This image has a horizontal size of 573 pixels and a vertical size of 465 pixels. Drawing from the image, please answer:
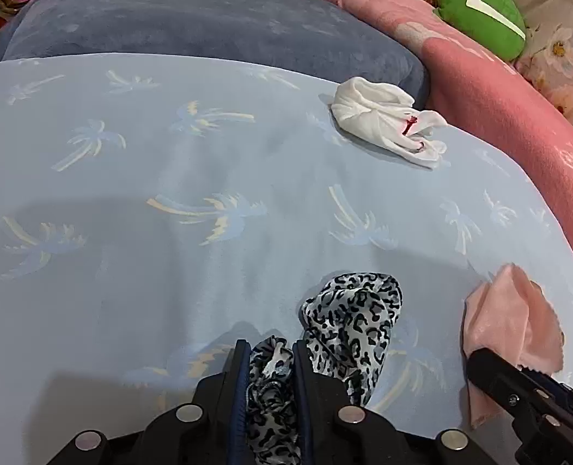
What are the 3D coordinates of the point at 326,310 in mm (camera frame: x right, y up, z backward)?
(17, -32, -136)

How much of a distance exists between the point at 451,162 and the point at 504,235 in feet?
0.269

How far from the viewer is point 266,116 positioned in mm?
231

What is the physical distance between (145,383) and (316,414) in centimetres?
6.5

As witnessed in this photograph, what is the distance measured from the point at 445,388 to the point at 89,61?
1.182 feet

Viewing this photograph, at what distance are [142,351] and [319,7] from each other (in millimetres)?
773

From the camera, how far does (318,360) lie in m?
0.125

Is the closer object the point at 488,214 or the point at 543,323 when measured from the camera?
the point at 543,323

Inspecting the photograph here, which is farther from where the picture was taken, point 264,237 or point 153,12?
point 153,12

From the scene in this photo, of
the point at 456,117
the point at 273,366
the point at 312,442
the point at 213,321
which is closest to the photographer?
the point at 312,442

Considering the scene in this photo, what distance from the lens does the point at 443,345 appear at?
152 mm

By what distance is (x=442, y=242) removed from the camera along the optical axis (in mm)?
201

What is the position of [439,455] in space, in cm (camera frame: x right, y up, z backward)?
(3.6, -5.0, -5.8)

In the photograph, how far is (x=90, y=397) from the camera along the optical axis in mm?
93

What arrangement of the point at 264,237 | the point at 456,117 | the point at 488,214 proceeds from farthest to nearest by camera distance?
the point at 456,117 → the point at 488,214 → the point at 264,237

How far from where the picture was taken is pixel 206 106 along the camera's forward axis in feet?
0.726

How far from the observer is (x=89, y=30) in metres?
0.287

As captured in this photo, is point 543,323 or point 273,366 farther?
point 543,323

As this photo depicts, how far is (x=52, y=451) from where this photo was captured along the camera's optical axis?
2.98 inches

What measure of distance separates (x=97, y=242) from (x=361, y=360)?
124 millimetres

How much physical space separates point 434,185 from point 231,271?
0.581 feet

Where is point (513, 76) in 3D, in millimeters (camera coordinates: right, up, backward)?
(602, 431, -669)

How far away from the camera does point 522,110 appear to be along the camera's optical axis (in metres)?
0.430
